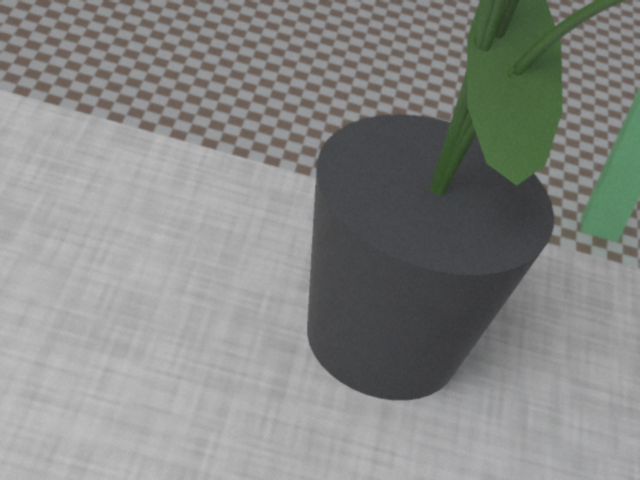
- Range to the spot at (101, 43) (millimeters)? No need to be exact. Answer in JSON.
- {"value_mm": 2146}
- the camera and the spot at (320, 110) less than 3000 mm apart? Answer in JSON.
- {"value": true}
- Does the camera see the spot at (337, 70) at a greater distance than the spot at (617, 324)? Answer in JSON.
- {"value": true}
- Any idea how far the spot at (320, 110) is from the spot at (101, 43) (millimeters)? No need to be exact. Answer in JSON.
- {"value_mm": 363}
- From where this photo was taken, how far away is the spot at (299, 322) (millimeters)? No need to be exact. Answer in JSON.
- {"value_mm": 504}
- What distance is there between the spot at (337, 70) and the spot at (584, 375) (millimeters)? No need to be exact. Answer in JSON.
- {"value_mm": 1750}
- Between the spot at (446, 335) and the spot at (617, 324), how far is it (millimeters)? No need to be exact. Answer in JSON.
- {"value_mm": 115}
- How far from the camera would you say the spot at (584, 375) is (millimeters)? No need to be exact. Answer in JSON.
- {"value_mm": 516}
